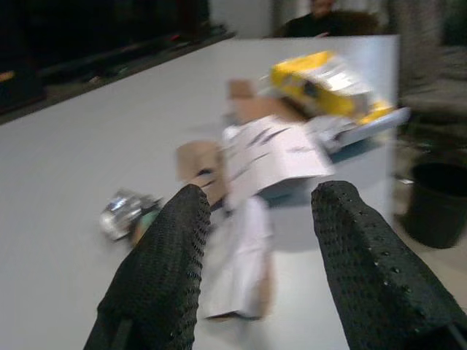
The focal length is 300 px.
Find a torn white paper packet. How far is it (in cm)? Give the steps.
Position in the image: (271, 151)
Edge pixels: (226, 170), (313, 139)
Size in pixels = √((313 − 226)² + (170 − 139)²) = 92 px
Physical size ≈ 9.4 cm
Distance from the camera = focal length × physical size / size in pixels = 300 × 9.4 / 92 = 30.7 cm
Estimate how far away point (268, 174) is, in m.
0.262
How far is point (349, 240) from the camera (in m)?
0.073
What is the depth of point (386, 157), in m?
0.353
